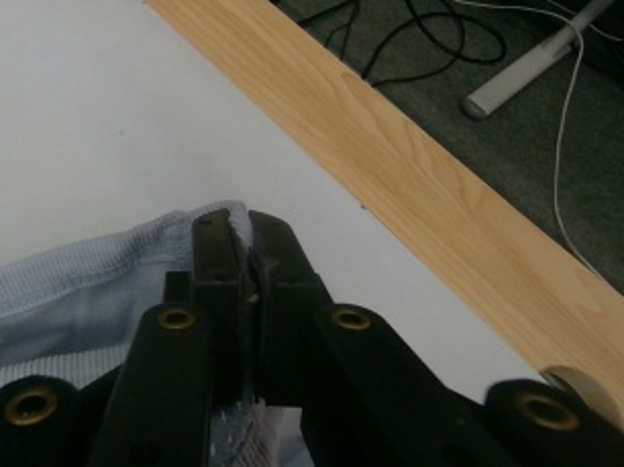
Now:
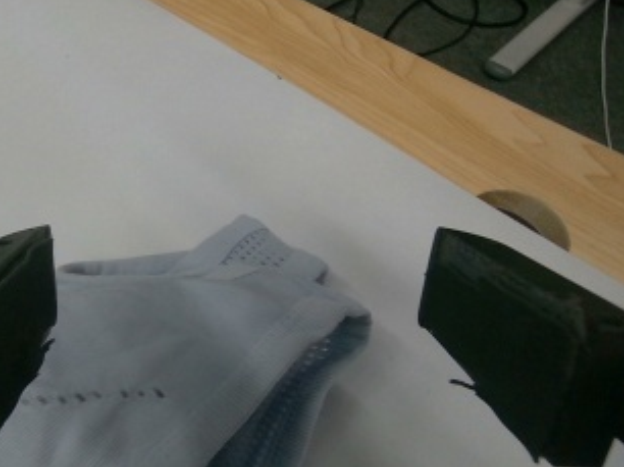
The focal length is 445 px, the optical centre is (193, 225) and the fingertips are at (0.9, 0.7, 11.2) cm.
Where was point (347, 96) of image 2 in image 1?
[417, 226]
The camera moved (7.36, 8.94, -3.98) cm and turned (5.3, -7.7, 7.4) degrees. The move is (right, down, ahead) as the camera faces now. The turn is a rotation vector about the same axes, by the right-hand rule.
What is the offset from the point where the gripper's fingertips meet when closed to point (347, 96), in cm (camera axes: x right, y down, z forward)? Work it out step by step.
Match in image 1: (417, 226)
Lens distortion: small
Corrected for the turn = (417, 226) rotated by (-5.3, 7.7, -7.4) degrees = (499, 234)
Disparity in x = 499 - 347 = 152 px
Pixels from centre = 499 - 193 = 306 px
Depth = (focal length · move right - pixels from centre · move ahead) / disparity = (445 · 7.36 - 306 · (-3.98)) / 152 = (3275.2 - (-1217.88)) / 152 = 4493.08 / 152 = 29.6 cm
Right of the camera ≈ 10.4 cm
Down from the camera ≈ -8.6 cm
From the fingertips = (right, down, depth) - fingertips = (10.4, -8.6, 29.6) - (0.9, 0.7, 11.2) = (9.5, -9.3, 18.4) cm
Between the fingers? no
